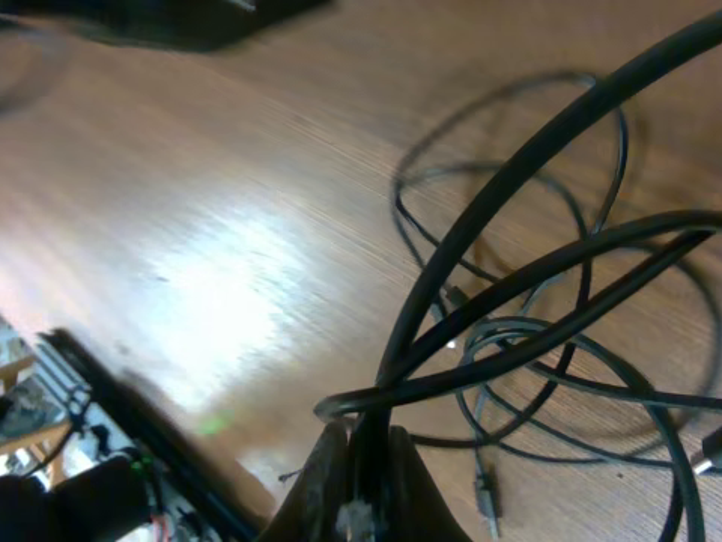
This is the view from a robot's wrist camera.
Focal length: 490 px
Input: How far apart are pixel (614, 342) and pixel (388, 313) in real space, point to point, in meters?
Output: About 0.122 m apart.
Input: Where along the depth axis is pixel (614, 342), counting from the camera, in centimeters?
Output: Somewhere near 22.5 cm.
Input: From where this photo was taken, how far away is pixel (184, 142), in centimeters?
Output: I'd say 37.1 cm.
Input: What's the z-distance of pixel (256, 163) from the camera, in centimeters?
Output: 33.3 cm.
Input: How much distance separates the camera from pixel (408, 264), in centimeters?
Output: Its depth is about 28.0 cm.
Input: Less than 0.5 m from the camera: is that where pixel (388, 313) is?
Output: yes
